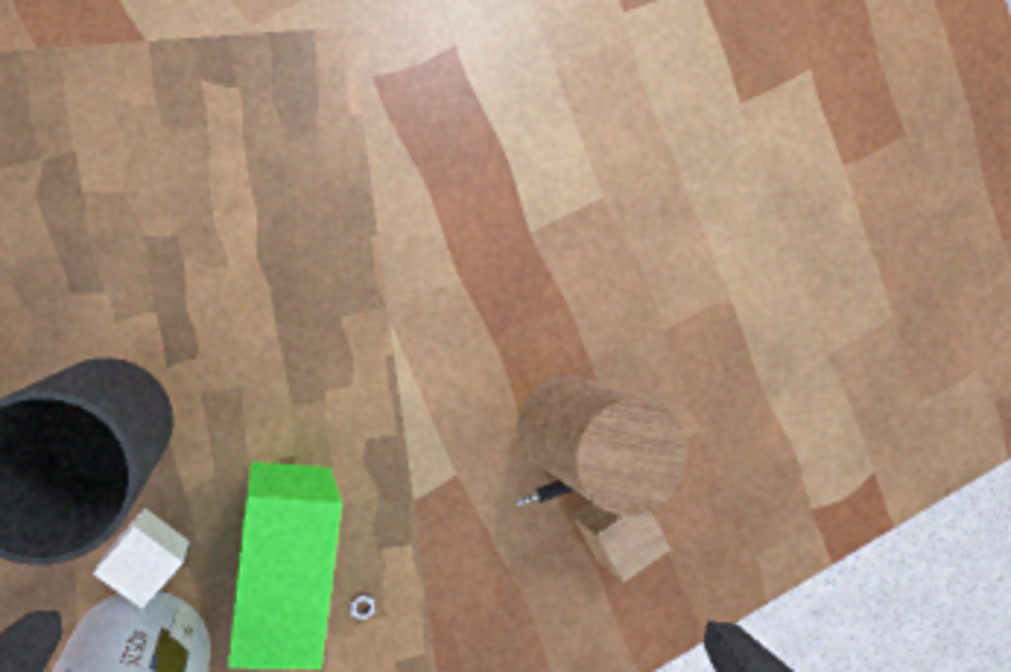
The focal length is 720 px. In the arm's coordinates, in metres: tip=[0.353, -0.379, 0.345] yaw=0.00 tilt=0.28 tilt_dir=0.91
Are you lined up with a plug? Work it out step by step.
Plug: pixel (547, 492)
Where the gripper would land: (304, 383)
Error right in the image ≈ 0.143 m
Error up in the image ≈ -0.065 m
Image right, in the arm's axes = (cos(yaw), sin(yaw)) = (cos(0.00), sin(0.00)) = (1.000, 0.000)
Image up, in the arm's axes = (-sin(yaw), cos(yaw)) = (0.000, 1.000)
Move = error right · image right + error up · image up = 0.143 · (1.000, 0.000) + (-0.065) · (0.000, 1.000) = (0.143, -0.065) m
New position = tip + move = (0.353, -0.379) + (0.143, -0.065) = (0.496, -0.444) m
Distance to move = √(0.143² + (-0.065)²) = 0.157 m
Lined up (within 0.02 m)? 0.157 ≥ 0.02, so no
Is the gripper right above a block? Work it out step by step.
Block: pixel (284, 568)
Where the gripper would land: (304, 383)
Error right in the image ≈ -0.012 m
Error up in the image ≈ -0.079 m
Image right, in the arm's axes = (cos(yaw), sin(yaw)) = (cos(0.00), sin(0.00)) = (1.000, 0.000)
Image up, in the arm's axes = (-sin(yaw), cos(yaw)) = (0.000, 1.000)
Move = error right · image right + error up · image up = -0.012 · (1.000, 0.000) + (-0.079) · (0.000, 1.000) = (-0.012, -0.079) m
New position = tip + move = (0.353, -0.379) + (-0.012, -0.079) = (0.341, -0.458) m
Distance to move = √((-0.012)² + (-0.079)²) = 0.080 m
Lined up (within 0.02 m)? 0.080 ≥ 0.02, so no
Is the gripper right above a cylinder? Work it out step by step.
Cylinder: pixel (603, 442)
Where the gripper would land: (304, 383)
Error right in the image ≈ 0.138 m
Error up in the image ≈ -0.017 m
Image right, in the arm's axes = (cos(yaw), sin(yaw)) = (cos(0.00), sin(0.00)) = (1.000, 0.000)
Image up, in the arm's axes = (-sin(yaw), cos(yaw)) = (0.000, 1.000)
Move = error right · image right + error up · image up = 0.138 · (1.000, 0.000) + (-0.017) · (0.000, 1.000) = (0.138, -0.017) m
New position = tip + move = (0.353, -0.379) + (0.138, -0.017) = (0.491, -0.396) m
Distance to move = √(0.138² + (-0.017)²) = 0.139 m
Lined up (within 0.02 m)? 0.139 ≥ 0.02, so no
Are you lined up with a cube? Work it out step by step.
Cube: pixel (141, 559)
Where the gripper would land: (304, 383)
Error right in the image ≈ -0.082 m
Error up in the image ≈ -0.085 m
Image right, in the arm's axes = (cos(yaw), sin(yaw)) = (cos(0.00), sin(0.00)) = (1.000, 0.000)
Image up, in the arm's axes = (-sin(yaw), cos(yaw)) = (0.000, 1.000)
Move = error right · image right + error up · image up = -0.082 · (1.000, 0.000) + (-0.085) · (0.000, 1.000) = (-0.082, -0.085) m
New position = tip + move = (0.353, -0.379) + (-0.082, -0.085) = (0.271, -0.464) m
Distance to move = √((-0.082)² + (-0.085)²) = 0.118 m
Lined up (within 0.02 m)? 0.118 ≥ 0.02, so no
